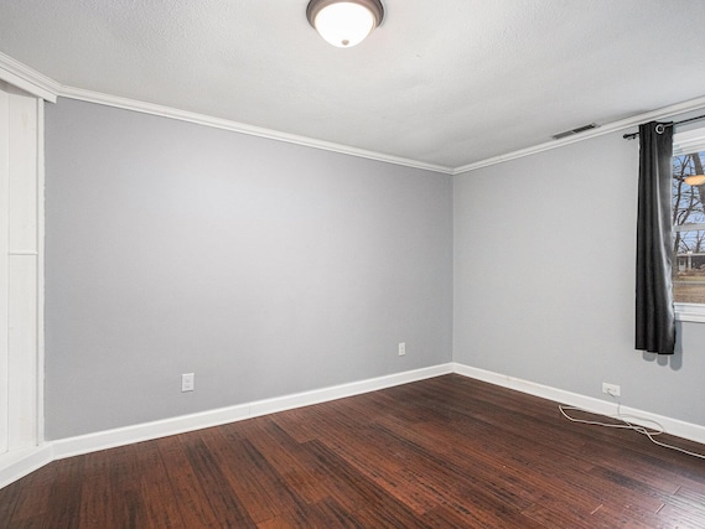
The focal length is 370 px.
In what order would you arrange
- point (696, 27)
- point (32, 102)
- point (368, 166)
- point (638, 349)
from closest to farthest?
point (696, 27) → point (32, 102) → point (638, 349) → point (368, 166)

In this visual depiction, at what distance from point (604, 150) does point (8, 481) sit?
15.9 feet

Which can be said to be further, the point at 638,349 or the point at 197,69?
the point at 638,349

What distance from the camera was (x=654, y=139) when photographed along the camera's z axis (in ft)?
9.33

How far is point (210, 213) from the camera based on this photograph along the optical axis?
2969mm

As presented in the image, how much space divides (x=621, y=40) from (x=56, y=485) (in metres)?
3.95

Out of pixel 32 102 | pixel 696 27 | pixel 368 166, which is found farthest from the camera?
pixel 368 166

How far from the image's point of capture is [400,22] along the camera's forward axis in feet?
5.99

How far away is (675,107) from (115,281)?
4246 mm

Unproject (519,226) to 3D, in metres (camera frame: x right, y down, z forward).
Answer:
(1.74, -0.40, 3.91)

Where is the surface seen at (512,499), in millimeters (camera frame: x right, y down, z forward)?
(865, 1276, 2036)

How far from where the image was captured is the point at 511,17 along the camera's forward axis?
1794mm

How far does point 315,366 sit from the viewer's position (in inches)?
138

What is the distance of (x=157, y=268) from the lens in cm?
276

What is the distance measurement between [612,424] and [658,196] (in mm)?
1815

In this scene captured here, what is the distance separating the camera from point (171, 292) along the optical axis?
2.81 m

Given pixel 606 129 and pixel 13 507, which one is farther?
pixel 606 129

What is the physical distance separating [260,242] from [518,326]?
8.99 ft

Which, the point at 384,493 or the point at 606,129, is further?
the point at 606,129

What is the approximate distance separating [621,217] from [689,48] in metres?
1.40

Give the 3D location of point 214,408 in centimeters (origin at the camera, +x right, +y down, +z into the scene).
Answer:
(-110, 115, 296)

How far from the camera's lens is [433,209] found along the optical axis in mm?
4433

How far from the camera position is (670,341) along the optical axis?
9.09ft
